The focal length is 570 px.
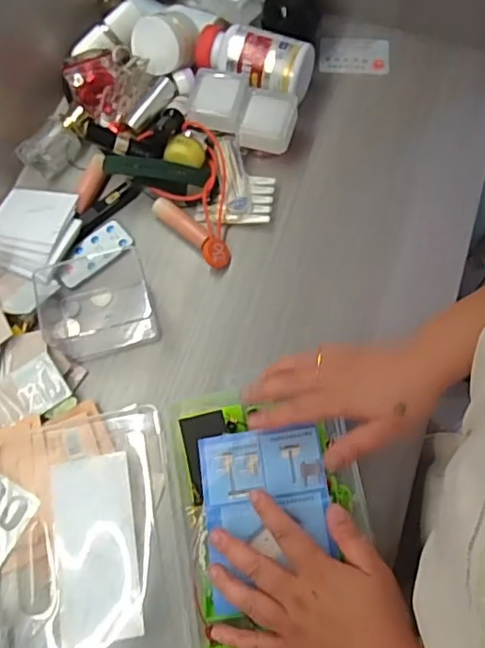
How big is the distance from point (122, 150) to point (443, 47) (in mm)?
408

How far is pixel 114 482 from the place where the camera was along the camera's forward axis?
19.81 inches

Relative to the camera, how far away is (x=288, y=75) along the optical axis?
24.56 inches

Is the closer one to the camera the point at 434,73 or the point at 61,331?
the point at 61,331

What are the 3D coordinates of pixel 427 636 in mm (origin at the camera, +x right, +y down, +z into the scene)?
(114, 193, 343)

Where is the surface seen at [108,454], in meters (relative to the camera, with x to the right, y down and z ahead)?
(-0.119, 0.118, 0.515)

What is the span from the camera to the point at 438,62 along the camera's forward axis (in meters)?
0.68

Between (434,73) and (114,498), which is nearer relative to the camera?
(114,498)

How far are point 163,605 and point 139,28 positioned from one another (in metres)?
0.58

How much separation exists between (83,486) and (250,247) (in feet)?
0.96

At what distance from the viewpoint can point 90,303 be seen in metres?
0.60

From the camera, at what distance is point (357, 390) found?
1.445 feet

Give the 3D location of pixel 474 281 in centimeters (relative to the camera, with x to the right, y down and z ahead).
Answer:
(40.1, -7.3, 95.9)

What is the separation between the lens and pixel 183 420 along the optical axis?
0.51 meters

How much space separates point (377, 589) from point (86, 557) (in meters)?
0.24

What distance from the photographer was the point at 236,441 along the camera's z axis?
48.7cm

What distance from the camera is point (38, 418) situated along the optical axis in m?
0.54

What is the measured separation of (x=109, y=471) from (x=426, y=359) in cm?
28.9

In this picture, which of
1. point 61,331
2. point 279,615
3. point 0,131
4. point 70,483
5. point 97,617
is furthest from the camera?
point 0,131

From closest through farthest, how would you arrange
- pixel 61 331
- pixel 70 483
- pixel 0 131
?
pixel 70 483 → pixel 61 331 → pixel 0 131

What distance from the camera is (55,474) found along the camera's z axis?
1.699 feet

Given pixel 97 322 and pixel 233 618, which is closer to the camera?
pixel 233 618

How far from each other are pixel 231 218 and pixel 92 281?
0.16m
